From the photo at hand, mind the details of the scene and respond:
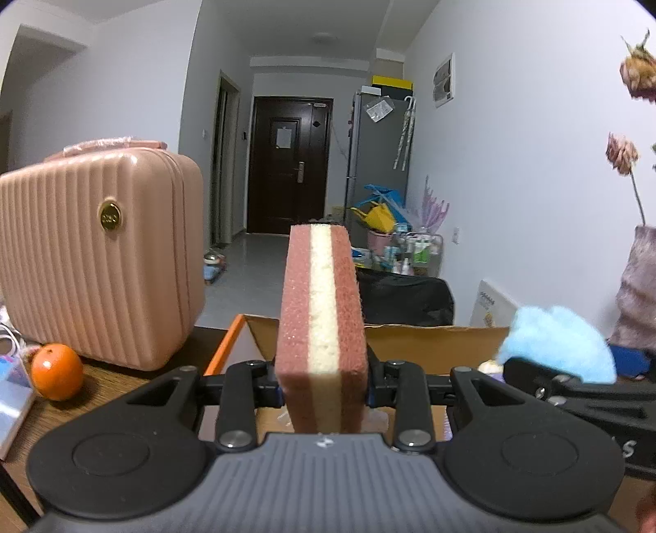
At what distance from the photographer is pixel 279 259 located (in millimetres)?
3407

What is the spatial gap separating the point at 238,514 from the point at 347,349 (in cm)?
7.0

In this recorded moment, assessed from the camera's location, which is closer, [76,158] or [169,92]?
[76,158]

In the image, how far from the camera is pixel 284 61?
139.10 inches

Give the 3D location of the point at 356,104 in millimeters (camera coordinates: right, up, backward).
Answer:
(273, 1543, -2480)

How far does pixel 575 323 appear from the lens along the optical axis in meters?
0.135

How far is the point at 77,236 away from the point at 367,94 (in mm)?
2810

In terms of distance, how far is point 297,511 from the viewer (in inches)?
1.51

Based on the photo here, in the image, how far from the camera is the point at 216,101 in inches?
107.71

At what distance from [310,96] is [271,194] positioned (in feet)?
5.266

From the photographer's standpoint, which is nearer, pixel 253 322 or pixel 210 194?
pixel 253 322

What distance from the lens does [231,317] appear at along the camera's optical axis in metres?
2.010

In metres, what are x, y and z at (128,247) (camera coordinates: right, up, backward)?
(-0.175, 0.024, -0.230)

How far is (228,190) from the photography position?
3545mm

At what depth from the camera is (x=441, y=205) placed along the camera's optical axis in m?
1.853

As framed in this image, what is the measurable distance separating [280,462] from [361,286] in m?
1.047

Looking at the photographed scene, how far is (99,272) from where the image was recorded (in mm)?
235

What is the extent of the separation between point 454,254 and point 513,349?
1.639 meters

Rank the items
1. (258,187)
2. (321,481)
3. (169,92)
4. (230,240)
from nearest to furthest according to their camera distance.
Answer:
(321,481), (169,92), (230,240), (258,187)

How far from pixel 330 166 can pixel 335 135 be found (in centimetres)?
46.8

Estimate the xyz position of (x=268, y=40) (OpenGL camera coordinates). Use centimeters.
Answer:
(-73.2, 294.5, -299.2)

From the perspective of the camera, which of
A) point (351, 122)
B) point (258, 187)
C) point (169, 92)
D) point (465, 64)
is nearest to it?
point (465, 64)

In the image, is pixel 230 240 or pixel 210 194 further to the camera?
pixel 230 240
